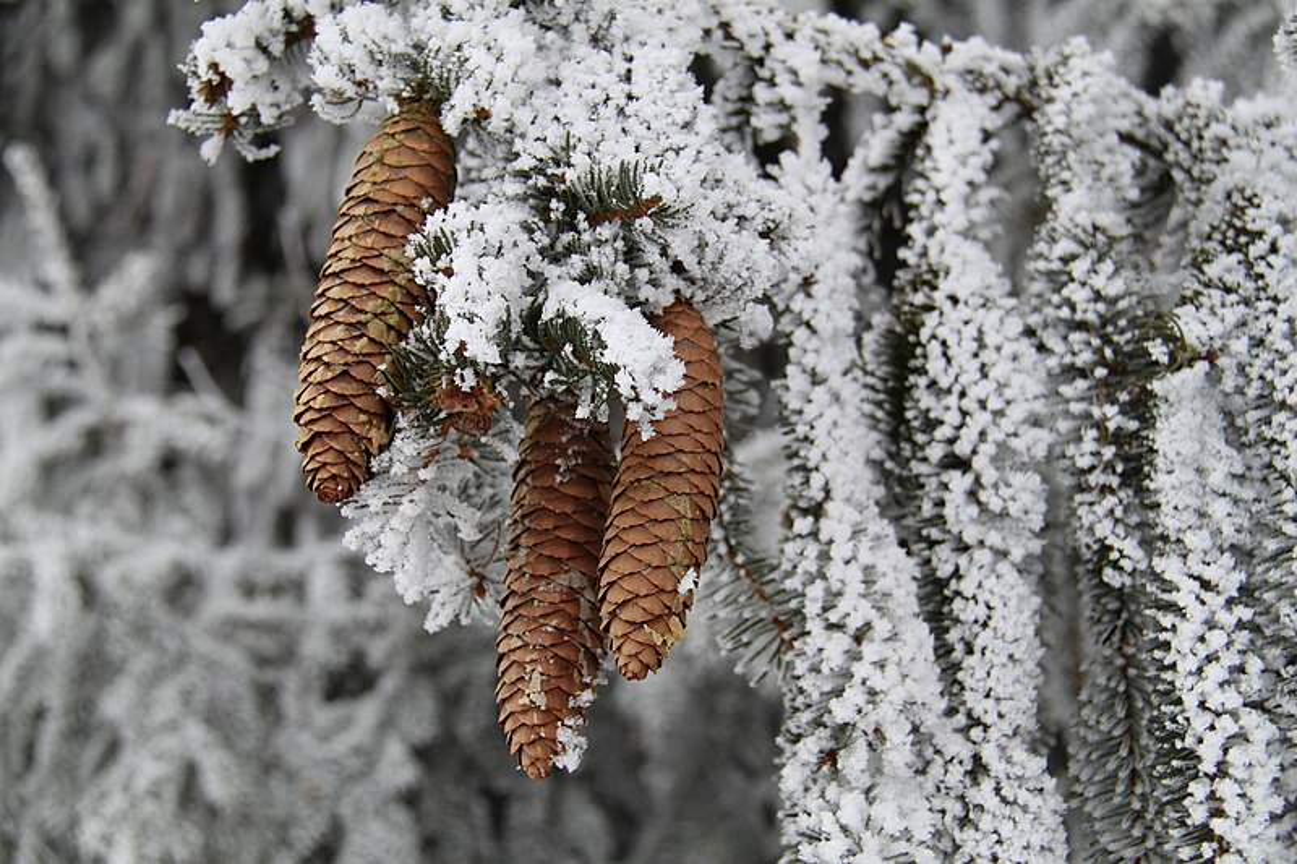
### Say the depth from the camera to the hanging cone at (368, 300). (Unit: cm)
44.9 cm

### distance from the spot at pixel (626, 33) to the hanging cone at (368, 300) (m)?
0.127 m

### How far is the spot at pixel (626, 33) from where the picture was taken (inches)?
19.2 in

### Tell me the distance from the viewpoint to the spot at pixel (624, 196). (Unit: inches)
17.1 in

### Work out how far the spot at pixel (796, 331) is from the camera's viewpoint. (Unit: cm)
51.9 cm

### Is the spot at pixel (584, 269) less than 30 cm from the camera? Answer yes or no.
No

